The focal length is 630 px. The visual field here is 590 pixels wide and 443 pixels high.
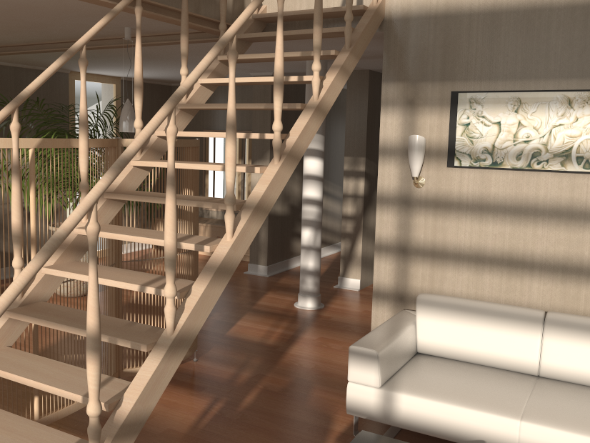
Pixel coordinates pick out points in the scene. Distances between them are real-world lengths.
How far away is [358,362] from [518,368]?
0.94 meters

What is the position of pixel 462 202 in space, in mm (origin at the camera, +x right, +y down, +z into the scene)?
(1089, -124, 4170)

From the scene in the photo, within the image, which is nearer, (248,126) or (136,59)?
(136,59)

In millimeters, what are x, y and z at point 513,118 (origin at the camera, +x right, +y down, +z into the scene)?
(1346, -638, 3956)

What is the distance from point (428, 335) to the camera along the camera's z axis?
152 inches

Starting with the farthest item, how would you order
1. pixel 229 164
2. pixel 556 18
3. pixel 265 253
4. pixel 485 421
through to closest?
pixel 265 253 → pixel 556 18 → pixel 485 421 → pixel 229 164

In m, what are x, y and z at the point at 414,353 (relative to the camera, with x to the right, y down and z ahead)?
(0.72, 0.79, 3.87)

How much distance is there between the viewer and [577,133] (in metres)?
3.80

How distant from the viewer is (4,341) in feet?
9.59

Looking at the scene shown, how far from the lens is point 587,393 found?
11.0 ft

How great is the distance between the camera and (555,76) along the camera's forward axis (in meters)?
3.83

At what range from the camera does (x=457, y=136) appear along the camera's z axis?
4126 millimetres

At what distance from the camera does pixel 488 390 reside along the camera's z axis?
334 centimetres

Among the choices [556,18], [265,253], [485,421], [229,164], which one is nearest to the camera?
[229,164]

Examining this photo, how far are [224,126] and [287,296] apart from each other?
3.26 meters

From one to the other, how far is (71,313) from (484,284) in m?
2.58

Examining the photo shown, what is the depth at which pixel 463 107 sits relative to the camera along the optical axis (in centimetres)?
409

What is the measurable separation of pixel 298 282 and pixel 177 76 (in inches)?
121

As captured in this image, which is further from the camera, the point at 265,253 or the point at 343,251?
the point at 265,253

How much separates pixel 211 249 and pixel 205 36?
2.61 metres

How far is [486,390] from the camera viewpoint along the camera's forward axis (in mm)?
3341

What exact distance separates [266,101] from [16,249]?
15.7 feet

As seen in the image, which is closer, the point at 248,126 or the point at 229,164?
the point at 229,164
